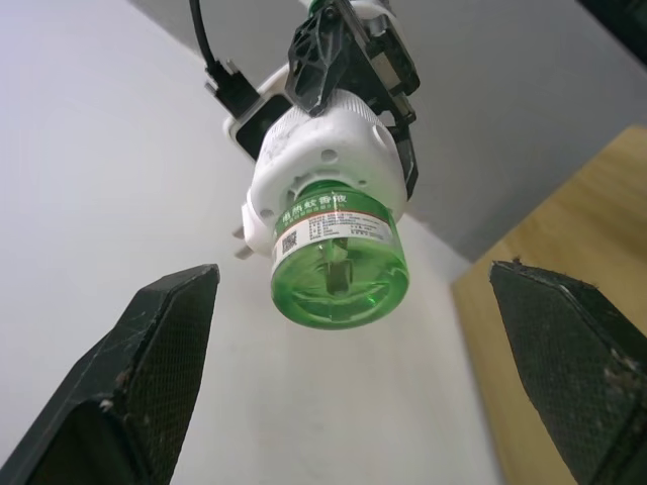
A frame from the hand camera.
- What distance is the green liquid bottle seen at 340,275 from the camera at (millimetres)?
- 119mm.
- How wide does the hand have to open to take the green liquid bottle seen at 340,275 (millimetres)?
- 38mm.
